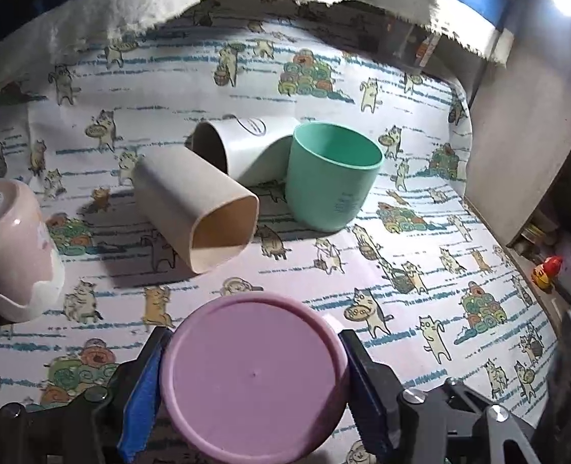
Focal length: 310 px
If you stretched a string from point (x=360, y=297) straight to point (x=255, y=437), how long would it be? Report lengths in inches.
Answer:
8.3
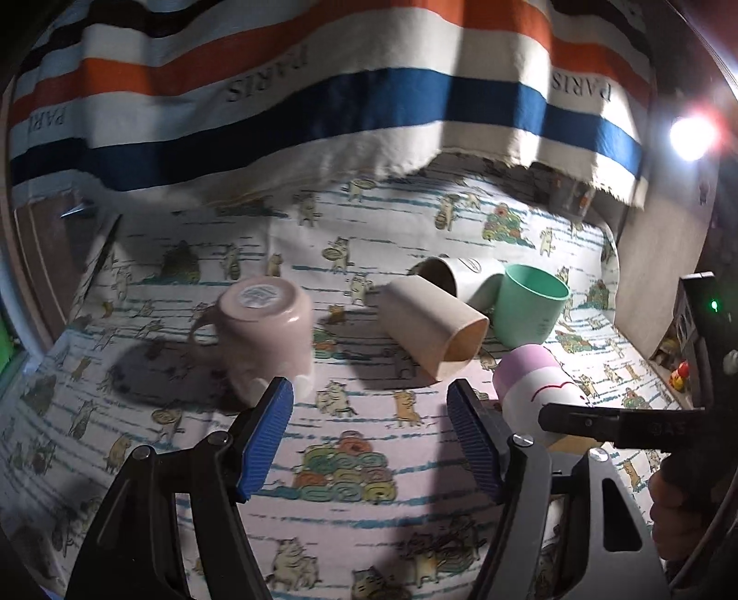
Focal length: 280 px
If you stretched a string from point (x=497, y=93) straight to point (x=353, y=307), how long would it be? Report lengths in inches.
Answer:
13.3
